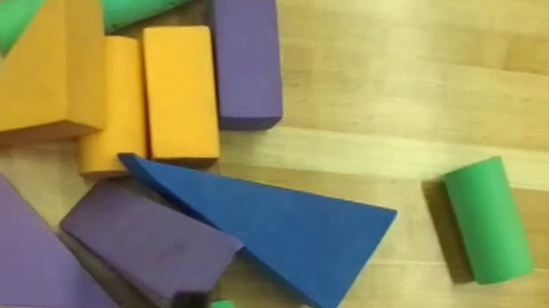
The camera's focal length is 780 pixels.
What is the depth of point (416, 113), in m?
0.513
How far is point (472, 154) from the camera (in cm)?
52.0
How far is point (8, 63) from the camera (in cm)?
40.9
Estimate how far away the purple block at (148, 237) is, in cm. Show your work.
Actual span ≈ 4.3 cm
Opposite edges: (121, 279), (170, 206)
Span in pixels = sqrt((170 - 121)^2 + (279 - 206)^2) = 88 px
Depth = focal length * actual span / span in pixels = 780 * 4.3 / 88 = 38.1 cm
